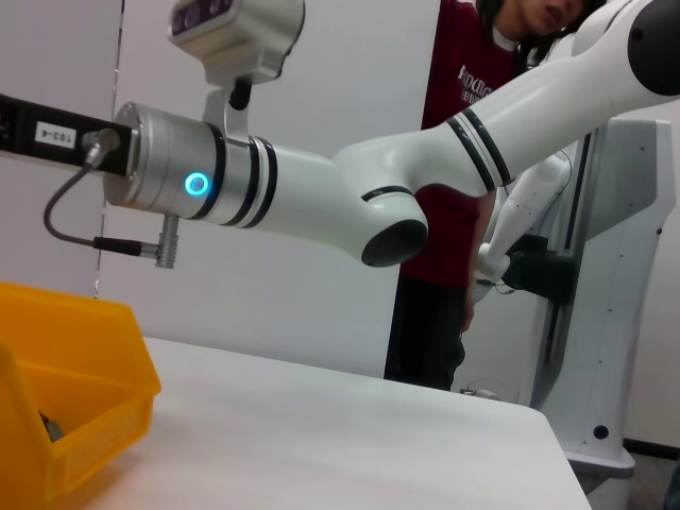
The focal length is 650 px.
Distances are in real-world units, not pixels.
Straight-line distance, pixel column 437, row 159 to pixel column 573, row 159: 1545 mm.
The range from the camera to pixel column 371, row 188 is 576 mm.
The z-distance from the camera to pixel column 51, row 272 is 843 mm.
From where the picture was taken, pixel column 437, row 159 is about 622 mm away.
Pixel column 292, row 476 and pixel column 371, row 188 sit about 253 mm from each other.
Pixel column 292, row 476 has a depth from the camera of 528 mm.
